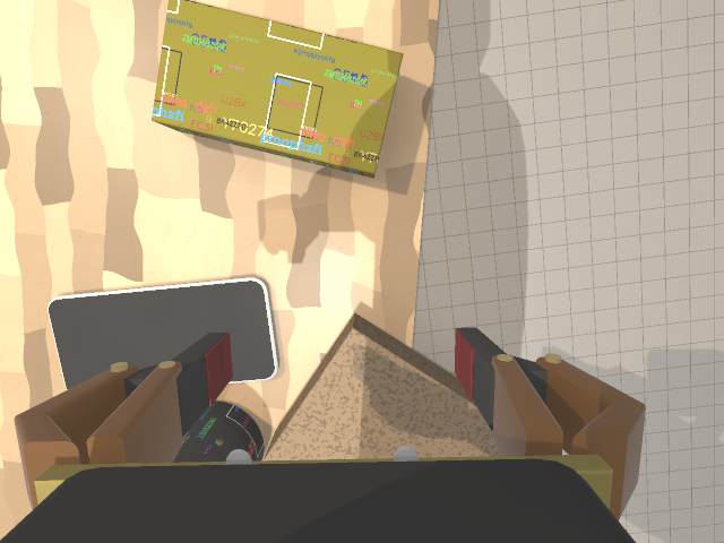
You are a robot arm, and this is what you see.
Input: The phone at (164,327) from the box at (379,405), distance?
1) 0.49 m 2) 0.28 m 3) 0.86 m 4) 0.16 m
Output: 4
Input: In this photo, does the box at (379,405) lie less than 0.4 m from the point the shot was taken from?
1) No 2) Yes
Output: 2
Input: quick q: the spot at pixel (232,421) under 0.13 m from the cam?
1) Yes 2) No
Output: 2
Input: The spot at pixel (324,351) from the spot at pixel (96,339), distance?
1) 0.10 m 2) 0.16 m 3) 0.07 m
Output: 2
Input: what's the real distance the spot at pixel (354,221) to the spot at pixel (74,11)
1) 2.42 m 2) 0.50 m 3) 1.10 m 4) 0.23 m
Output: 4
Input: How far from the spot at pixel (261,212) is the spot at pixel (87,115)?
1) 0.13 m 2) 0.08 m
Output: 1
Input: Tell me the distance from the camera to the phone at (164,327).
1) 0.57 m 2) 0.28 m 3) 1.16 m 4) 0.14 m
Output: 2
